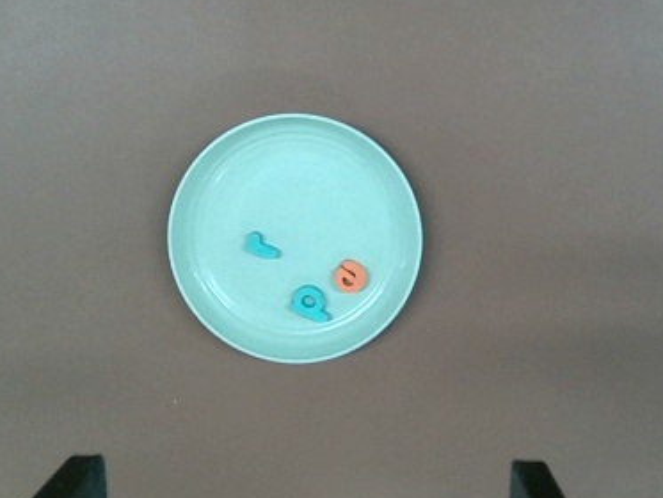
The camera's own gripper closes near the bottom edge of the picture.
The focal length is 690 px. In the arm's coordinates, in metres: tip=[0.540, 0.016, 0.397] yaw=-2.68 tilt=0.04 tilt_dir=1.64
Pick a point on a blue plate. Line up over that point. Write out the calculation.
Blue plate: at (294, 232)
Going straight down, the gripper lands at: (348, 226)
Offset right in the picture: about -0.044 m
Offset up in the picture: about -0.005 m
Picture right, in the arm's axes = (cos(yaw), sin(yaw)) = (cos(-2.68), sin(-2.68)) = (-0.895, -0.445)
Picture up, in the arm's axes = (-sin(yaw), cos(yaw)) = (0.445, -0.895)
Move = offset right * picture right + offset up * picture up = -0.044 * (-0.895, -0.445) + (-0.005) * (0.445, -0.895) = (0.037, 0.024) m
Target = tip + move = (0.540, 0.016) + (0.037, 0.024) = (0.577, 0.040) m
Length of the move = sqrt(0.037^2 + 0.024^2) = 0.044 m
Already lined up (within 0.02 m)? 0.044 >= 0.02, so no
